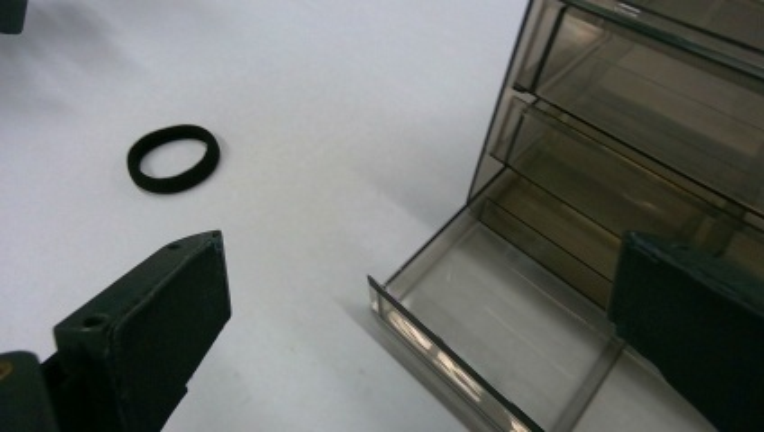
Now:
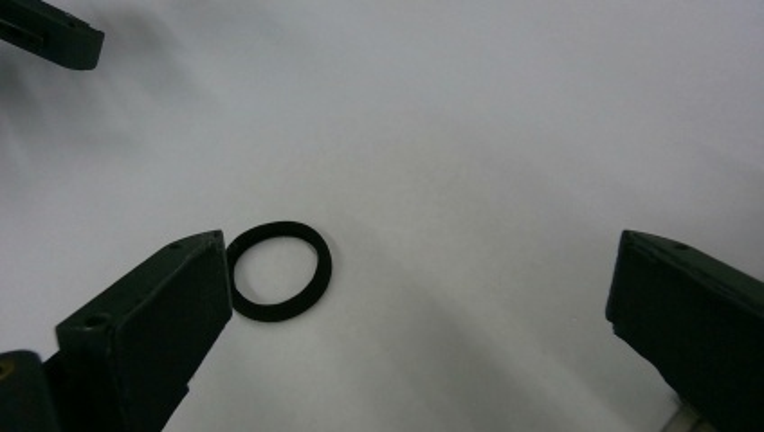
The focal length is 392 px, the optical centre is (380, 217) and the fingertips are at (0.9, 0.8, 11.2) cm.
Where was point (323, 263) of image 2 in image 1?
[211, 151]
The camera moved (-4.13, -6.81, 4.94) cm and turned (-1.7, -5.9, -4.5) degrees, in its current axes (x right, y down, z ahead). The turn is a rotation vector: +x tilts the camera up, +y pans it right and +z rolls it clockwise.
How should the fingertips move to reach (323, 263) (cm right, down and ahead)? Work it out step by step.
Match in image 1: (211, 151)
Lens distortion: small
Corrected for the turn = (211, 151) rotated by (1.7, 5.9, 4.5) degrees = (262, 131)
Shift in y = 131 - 263 = -132 px
Pixels from centre = 131 - 217 = -86 px
Depth = (focal length * move down - pixels from centre * move ahead) / shift = (392 * (-6.81) - (-86) * 4.94) / (-132) = (-2669.52 - (-424.84)) / (-132) = -2244.68 / (-132) = 17.0 cm
Right of the camera = (x - centre x) * depth / focal length = (323 - 380) * 17.0 / 392 = -2.5 cm
Down from the camera = (y - centre y) * depth / focal length = (263 - 217) * 17.0 / 392 = 2.0 cm
From the fingertips = (right, down, depth) - fingertips = (-2.5, 2.0, 17.0) - (0.9, 0.8, 11.2) = (-3.4, 1.2, 5.8) cm
Between the fingers? no
